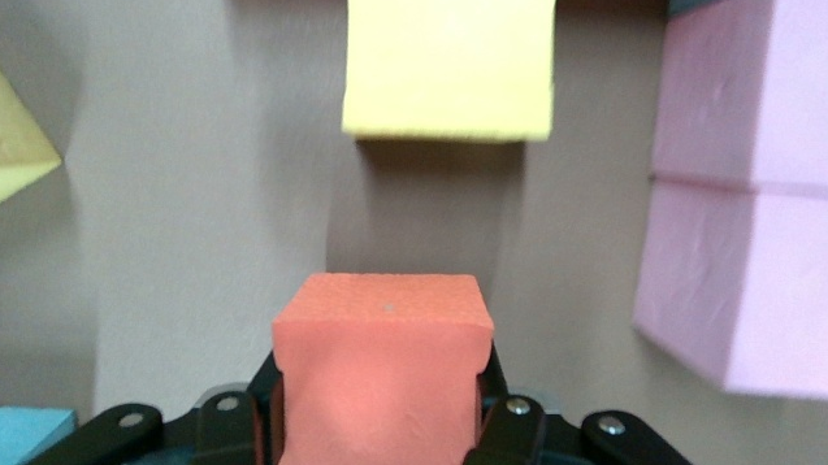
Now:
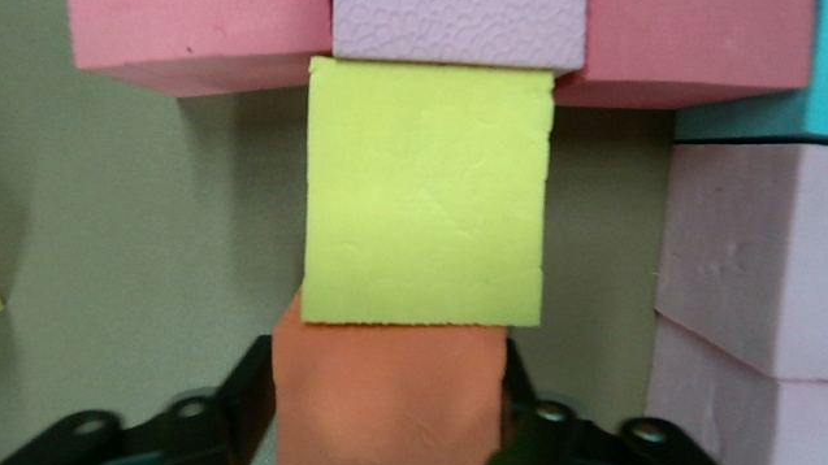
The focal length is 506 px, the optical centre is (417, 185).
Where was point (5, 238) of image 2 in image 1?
[62, 104]
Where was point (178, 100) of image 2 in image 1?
out of view
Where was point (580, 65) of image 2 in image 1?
out of view
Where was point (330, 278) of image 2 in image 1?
[369, 91]
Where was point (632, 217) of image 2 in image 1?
[629, 86]
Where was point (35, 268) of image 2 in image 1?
[89, 132]
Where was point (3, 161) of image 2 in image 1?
[57, 33]
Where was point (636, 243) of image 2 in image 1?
[632, 111]
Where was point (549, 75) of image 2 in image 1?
out of view
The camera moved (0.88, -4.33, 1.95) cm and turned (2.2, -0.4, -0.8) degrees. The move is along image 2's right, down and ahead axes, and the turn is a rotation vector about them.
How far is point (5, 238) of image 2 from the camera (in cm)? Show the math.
Match in image 1: (62, 104)
Lens distortion: small
Corrected for the turn = (62, 104) rotated by (-2.2, 0.4, 0.8) degrees = (70, 119)
Shift in y = 119 − 238 = -119 px
Pixels from centre = 119 − 185 = -66 px
Depth = (focal length × move down − pixels from centre × move ahead) ÷ shift = (506 × (-4.33) − (-66) × 1.95) ÷ (-119) = (-2190.98 − (-128.7)) ÷ (-119) = -2062.28 ÷ (-119) = 17.3 cm
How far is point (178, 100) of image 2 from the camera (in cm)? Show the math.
Match in image 1: out of view, so can't triangulate
Depth ≈ 17.3 cm
